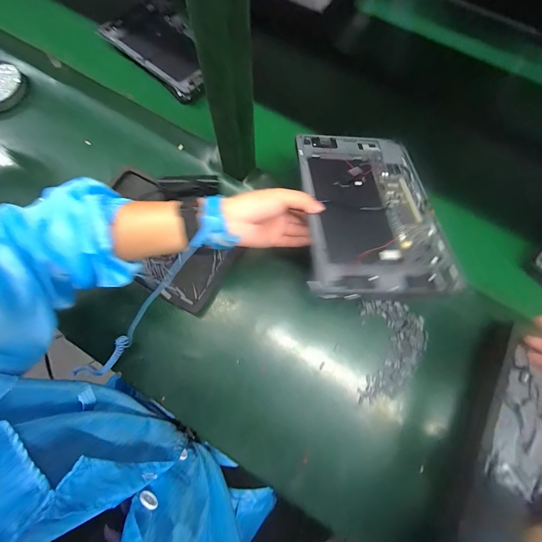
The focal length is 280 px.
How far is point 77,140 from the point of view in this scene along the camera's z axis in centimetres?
51.4

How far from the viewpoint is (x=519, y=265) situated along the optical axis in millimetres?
429

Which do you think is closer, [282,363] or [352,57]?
[282,363]

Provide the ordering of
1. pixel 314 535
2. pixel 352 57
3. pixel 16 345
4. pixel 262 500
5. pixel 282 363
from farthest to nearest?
pixel 314 535 > pixel 352 57 > pixel 262 500 > pixel 282 363 > pixel 16 345

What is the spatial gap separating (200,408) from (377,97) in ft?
2.607

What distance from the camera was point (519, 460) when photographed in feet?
1.133

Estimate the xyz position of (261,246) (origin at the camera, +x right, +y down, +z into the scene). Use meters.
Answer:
(-0.011, -0.030, 0.344)

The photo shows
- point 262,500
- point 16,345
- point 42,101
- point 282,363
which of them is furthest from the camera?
point 42,101

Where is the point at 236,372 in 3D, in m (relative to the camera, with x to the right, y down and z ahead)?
(-0.050, 0.148, 0.404)

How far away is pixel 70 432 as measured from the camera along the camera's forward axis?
0.249m

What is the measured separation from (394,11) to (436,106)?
0.797 ft

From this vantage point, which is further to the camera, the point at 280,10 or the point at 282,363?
the point at 280,10

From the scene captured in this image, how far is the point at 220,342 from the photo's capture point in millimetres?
419

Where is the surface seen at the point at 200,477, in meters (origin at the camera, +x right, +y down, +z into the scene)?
(-0.090, 0.264, 0.355)

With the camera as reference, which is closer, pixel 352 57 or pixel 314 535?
pixel 352 57

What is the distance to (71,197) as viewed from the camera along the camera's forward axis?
277 mm

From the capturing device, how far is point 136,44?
56.4 centimetres

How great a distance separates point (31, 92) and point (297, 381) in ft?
2.317

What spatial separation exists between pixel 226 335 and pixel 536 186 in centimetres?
60.7

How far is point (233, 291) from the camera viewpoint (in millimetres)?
433

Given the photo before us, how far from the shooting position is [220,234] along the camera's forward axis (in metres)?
0.295

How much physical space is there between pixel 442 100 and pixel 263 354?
74.0cm

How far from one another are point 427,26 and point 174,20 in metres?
0.581
